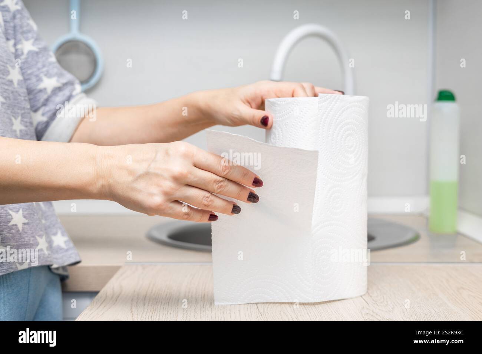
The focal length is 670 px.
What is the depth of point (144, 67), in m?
1.193
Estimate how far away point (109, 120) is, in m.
0.927
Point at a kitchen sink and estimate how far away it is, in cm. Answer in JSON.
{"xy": [202, 235], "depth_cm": 116.1}
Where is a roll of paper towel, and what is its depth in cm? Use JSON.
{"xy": [297, 201], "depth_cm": 68.8}
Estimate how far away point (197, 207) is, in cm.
67.7
